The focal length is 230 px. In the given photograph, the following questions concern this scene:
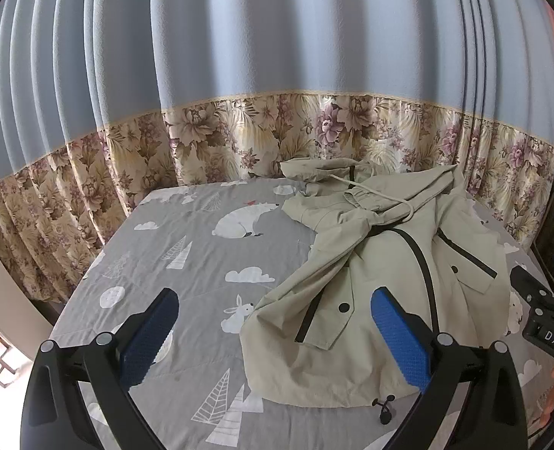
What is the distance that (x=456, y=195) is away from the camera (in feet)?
1.353

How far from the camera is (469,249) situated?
31.1 cm

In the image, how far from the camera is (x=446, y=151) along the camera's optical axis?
616 millimetres

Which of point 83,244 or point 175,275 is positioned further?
point 83,244

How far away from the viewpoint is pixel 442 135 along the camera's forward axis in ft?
1.999

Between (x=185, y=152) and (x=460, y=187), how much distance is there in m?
0.739

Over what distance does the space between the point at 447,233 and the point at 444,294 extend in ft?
0.555

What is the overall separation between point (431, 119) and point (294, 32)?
55.2cm

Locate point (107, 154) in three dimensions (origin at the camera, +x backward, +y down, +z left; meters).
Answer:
(-0.588, -0.227, 0.541)

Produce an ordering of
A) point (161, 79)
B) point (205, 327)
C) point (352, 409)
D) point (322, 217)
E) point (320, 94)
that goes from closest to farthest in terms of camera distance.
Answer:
point (352, 409), point (205, 327), point (322, 217), point (161, 79), point (320, 94)

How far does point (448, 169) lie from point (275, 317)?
51.6 cm

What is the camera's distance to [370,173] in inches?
21.79

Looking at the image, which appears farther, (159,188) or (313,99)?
(159,188)

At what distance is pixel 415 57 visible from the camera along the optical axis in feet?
1.511

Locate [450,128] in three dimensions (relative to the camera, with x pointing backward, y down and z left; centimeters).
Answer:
(-56.9, -31.6, -57.3)

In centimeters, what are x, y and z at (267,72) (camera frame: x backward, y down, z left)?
(-54.3, -41.4, 2.4)

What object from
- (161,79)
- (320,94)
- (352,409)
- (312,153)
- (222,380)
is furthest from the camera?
(312,153)

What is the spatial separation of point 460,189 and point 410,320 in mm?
509

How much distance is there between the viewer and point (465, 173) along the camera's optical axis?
2.181 ft

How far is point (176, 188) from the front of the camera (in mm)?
682

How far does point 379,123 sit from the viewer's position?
660 millimetres

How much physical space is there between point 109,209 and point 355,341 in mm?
930

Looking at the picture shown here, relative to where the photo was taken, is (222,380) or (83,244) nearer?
(222,380)
